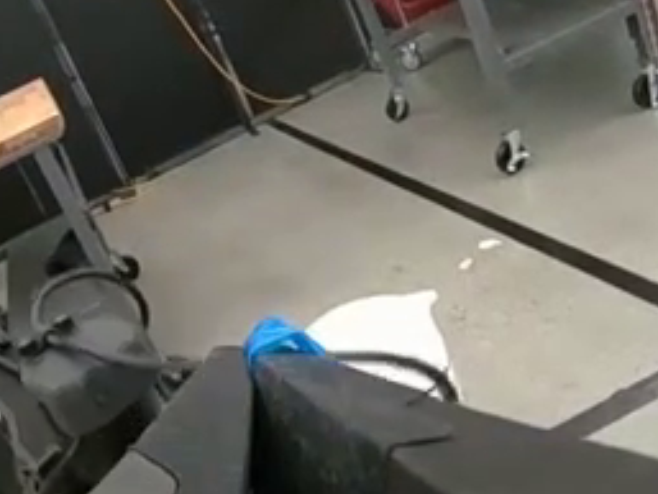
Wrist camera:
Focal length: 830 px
Relative to the camera, pixel (x=416, y=6) is deeper than pixel (x=206, y=474) by 4.6 m.
From the lens, pixel (x=193, y=98) is about 4.8 m away.
Pixel (x=96, y=464) sits 0.4 m from the camera.
Pixel (x=96, y=464) and pixel (x=44, y=57) are 4.5 m apart.
The direct distance between pixel (x=206, y=474) and pixel (x=416, y=6) works out to 4.8 m.
The distance between the lens and pixel (x=433, y=42) is 4.9 m.
Between pixel (x=44, y=57) and pixel (x=180, y=275), the one that comes first in depth is pixel (x=180, y=275).
